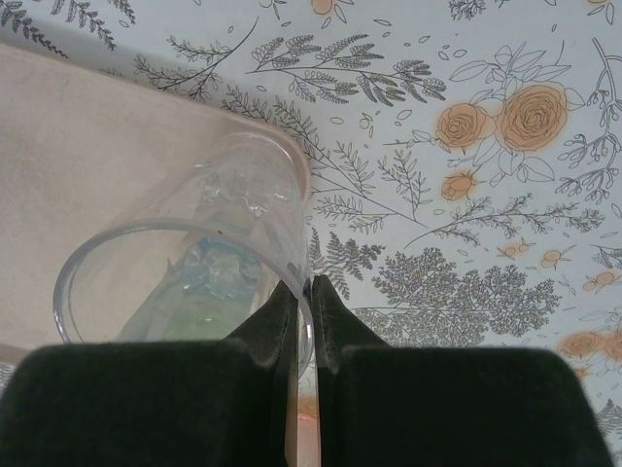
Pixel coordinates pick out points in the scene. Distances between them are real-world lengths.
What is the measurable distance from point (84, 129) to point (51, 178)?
0.046 m

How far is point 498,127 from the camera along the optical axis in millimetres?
226

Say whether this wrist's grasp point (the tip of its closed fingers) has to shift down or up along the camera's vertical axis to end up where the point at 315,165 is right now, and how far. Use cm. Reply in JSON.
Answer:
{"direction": "up", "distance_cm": 6.1}

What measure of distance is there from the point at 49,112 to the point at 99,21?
64 millimetres

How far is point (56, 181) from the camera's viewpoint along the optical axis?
9.88 inches

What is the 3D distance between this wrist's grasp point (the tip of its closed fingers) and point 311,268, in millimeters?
133

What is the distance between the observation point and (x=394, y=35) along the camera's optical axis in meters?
0.203

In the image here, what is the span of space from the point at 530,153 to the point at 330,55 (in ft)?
0.441

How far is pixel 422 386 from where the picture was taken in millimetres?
33

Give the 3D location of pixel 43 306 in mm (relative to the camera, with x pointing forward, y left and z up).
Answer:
(309, 220, -61)

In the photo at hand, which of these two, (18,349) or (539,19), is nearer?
(539,19)

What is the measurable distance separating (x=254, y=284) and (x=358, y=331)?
104 mm

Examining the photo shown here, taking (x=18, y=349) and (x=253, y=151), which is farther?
(x=18, y=349)

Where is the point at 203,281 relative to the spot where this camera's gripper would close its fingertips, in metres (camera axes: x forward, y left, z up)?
(0.038, 0.052, -0.005)

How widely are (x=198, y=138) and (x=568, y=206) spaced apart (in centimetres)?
24.2

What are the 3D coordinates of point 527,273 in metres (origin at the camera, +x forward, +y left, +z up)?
(0.278, -0.157, -0.031)

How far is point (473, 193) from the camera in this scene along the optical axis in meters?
0.247

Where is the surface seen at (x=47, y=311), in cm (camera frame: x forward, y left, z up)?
(31.1, 21.9, -6.6)

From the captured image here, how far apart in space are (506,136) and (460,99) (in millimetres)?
38

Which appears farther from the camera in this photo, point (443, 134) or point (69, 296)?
point (443, 134)

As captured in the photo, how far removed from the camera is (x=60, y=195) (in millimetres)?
256

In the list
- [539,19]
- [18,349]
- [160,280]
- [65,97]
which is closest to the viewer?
[160,280]

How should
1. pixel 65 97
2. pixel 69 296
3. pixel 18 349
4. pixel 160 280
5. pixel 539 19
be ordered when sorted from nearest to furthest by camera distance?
1. pixel 69 296
2. pixel 160 280
3. pixel 539 19
4. pixel 65 97
5. pixel 18 349

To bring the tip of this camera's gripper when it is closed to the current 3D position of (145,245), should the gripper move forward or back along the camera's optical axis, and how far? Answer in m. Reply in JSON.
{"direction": "forward", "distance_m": 0.019}

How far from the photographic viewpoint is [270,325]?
9.1 centimetres

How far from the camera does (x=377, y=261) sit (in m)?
0.277

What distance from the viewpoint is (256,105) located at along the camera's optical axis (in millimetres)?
224
